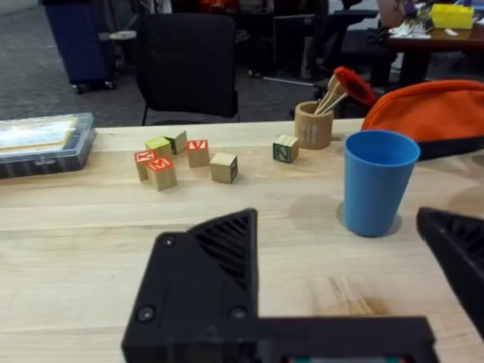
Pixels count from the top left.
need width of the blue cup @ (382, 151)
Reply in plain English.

The blue cup @ (382, 151) is roughly 6.2 centimeters across.

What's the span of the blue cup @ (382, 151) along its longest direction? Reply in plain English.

Measured end to end, the blue cup @ (382, 151) is approximately 11.6 centimeters.

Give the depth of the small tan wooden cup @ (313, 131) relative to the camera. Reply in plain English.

The distance between the camera and the small tan wooden cup @ (313, 131) comes out to 56.5 centimeters.

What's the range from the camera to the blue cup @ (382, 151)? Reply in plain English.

The distance between the lens and the blue cup @ (382, 151) is 41.8 centimeters.

